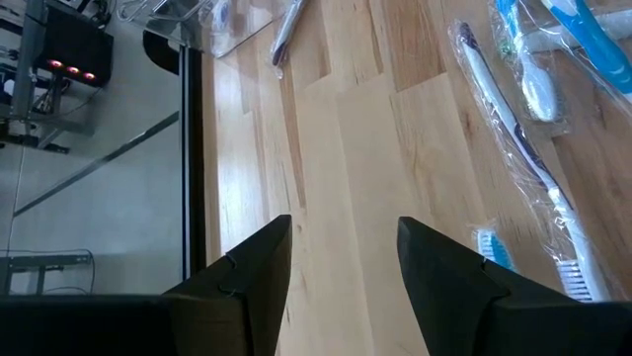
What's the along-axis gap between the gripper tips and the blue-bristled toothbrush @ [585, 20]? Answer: 0.089 m along the approach axis.
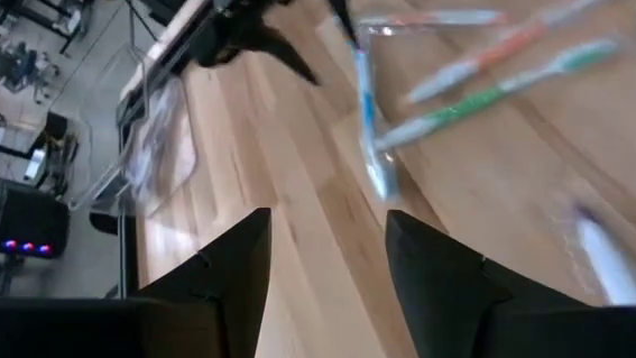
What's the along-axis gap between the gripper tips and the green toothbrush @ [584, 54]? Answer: 0.162 m along the approach axis.
